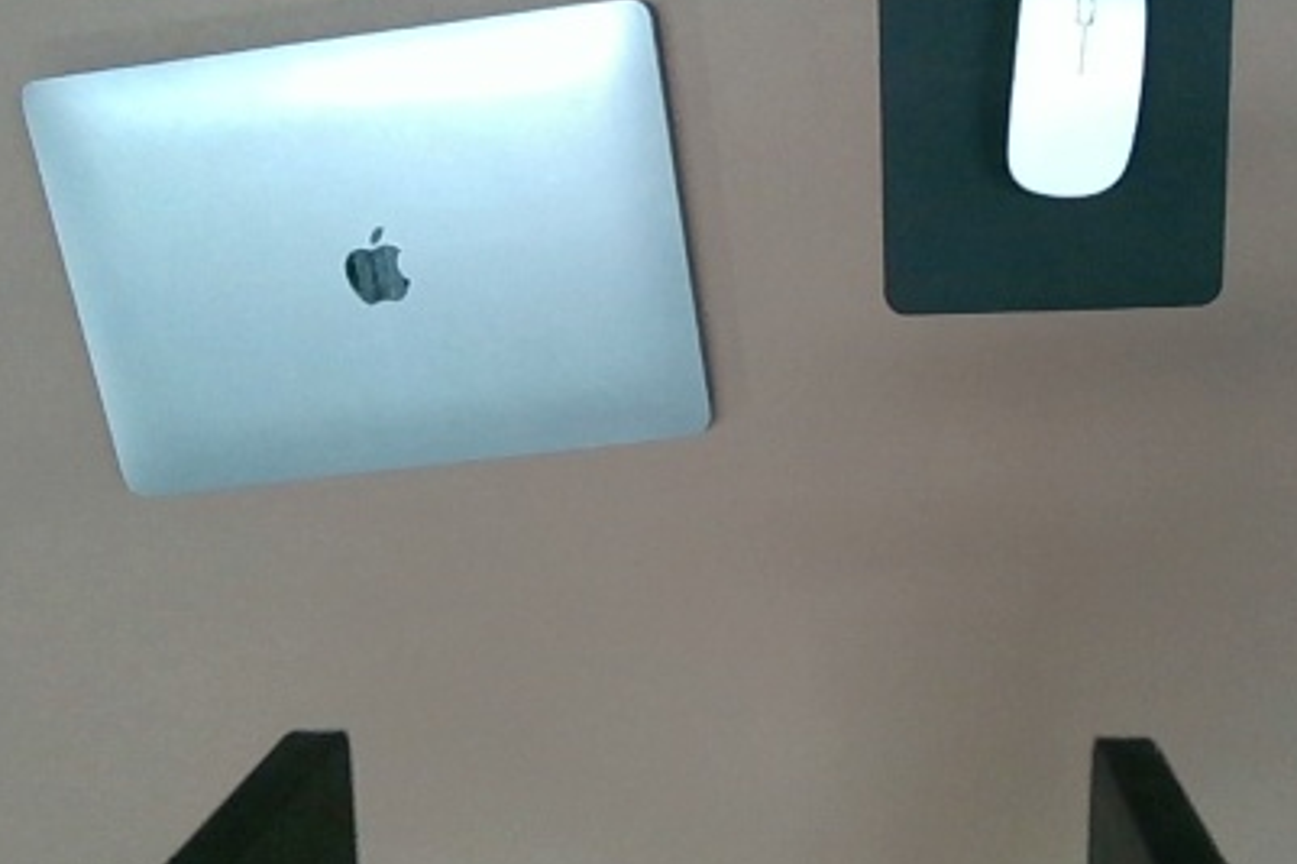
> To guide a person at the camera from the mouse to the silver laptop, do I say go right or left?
left
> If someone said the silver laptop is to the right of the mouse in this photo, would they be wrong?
yes
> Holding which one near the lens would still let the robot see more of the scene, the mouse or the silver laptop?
the mouse
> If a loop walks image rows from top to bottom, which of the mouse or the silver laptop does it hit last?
the silver laptop
